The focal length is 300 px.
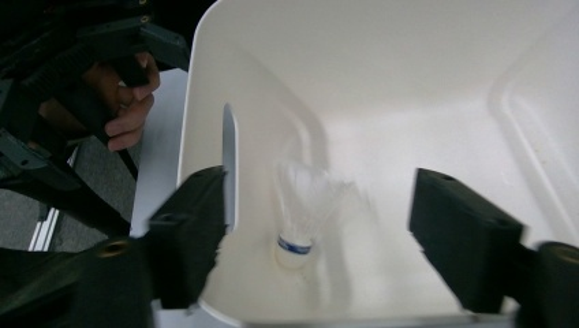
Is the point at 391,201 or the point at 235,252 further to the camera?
the point at 391,201

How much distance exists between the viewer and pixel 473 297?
7.1cm

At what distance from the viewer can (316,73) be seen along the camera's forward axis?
0.24 m

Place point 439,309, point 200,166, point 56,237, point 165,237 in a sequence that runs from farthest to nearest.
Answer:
point 56,237, point 439,309, point 200,166, point 165,237

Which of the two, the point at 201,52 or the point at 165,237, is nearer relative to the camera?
the point at 165,237

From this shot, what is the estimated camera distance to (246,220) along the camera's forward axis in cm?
18.6

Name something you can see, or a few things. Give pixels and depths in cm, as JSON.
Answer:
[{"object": "blue-banded cork", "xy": [292, 254], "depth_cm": 23.4}]

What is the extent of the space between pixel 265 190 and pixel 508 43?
22.4cm

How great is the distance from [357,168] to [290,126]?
0.07 metres

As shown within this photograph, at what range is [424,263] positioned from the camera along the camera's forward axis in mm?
224

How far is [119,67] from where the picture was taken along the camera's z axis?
0.21 metres

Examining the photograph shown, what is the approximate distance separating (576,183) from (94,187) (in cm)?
136.2

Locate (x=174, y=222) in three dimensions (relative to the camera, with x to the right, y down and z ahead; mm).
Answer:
(-26, 13, 68)

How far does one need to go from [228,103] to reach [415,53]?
156 mm

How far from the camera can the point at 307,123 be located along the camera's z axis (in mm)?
285

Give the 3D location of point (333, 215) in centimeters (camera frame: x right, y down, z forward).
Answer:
(3.8, 4.4, 25.3)

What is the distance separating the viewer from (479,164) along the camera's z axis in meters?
0.25

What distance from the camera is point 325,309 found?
0.729 ft
